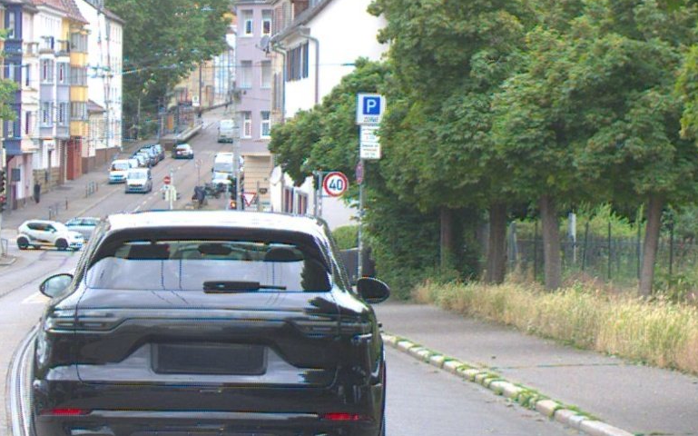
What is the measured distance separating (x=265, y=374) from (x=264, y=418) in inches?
8.9

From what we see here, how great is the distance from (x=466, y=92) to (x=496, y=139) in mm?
1241

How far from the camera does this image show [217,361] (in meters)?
16.2

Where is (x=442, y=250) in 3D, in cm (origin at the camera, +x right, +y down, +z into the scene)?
(203, 71, 6797)

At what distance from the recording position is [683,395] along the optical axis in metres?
31.1

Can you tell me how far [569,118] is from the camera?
41.6 m

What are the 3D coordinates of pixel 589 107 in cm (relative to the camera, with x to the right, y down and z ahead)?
(316, -144, 4123)

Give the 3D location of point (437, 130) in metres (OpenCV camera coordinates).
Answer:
(1.44, -1.43, 51.19)

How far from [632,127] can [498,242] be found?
2531 centimetres

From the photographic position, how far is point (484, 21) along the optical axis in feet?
160

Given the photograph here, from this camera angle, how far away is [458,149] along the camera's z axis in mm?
49604

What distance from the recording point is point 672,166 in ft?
134

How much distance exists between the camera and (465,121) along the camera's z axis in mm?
49285

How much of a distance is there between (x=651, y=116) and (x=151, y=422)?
2555 cm

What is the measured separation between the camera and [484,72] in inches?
1943

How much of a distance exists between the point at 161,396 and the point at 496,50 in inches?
1304

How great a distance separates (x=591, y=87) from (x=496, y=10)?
792 cm

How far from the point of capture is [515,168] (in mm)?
48782
